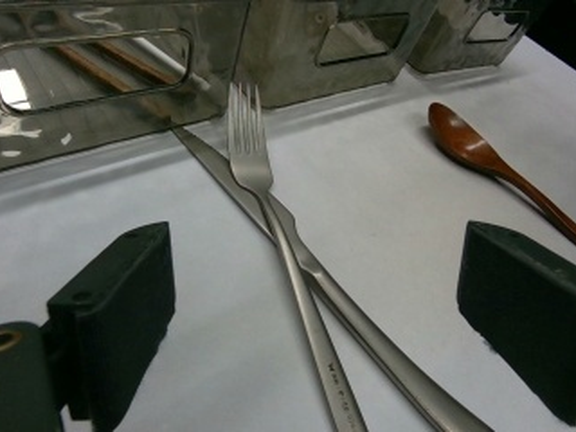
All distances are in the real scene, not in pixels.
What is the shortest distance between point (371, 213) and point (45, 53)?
0.176m

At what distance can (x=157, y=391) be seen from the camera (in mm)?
142

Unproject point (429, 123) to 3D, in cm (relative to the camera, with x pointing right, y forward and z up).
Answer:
(11.3, 31.3, 7.4)

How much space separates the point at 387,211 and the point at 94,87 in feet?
0.556

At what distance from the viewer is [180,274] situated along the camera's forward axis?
0.568ft

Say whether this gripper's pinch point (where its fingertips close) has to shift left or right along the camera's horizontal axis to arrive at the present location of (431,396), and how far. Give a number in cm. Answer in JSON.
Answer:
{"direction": "right", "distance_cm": 5.3}

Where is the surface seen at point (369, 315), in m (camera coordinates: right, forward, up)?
(0.039, 0.188, -0.048)

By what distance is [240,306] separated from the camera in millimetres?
171

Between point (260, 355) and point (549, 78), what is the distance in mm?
479

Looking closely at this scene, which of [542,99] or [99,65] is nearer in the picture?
[99,65]

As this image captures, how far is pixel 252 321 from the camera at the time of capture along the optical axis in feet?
0.555

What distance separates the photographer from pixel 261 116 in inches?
10.01

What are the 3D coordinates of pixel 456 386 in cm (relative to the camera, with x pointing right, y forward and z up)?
(7.7, 17.9, -7.8)

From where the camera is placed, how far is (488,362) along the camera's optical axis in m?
0.191

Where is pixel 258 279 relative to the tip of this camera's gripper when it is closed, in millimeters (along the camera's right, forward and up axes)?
(-23, 69, -22)

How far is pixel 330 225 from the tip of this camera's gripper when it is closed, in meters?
0.103

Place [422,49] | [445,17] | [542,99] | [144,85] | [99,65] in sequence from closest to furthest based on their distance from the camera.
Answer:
1. [99,65]
2. [144,85]
3. [445,17]
4. [422,49]
5. [542,99]

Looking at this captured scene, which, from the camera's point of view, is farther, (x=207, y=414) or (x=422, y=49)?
(x=422, y=49)

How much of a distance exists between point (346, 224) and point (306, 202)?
25 millimetres

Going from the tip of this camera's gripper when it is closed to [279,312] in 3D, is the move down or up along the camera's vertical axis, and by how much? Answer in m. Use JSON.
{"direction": "down", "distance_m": 0.036}

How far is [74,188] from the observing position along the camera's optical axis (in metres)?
0.184

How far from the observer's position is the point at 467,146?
0.282 metres

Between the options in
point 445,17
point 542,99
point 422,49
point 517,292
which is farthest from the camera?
point 542,99

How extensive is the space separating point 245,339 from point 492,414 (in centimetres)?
11.7

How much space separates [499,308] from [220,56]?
178 mm

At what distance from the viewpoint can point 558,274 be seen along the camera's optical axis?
0.072 m

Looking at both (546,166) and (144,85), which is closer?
(144,85)
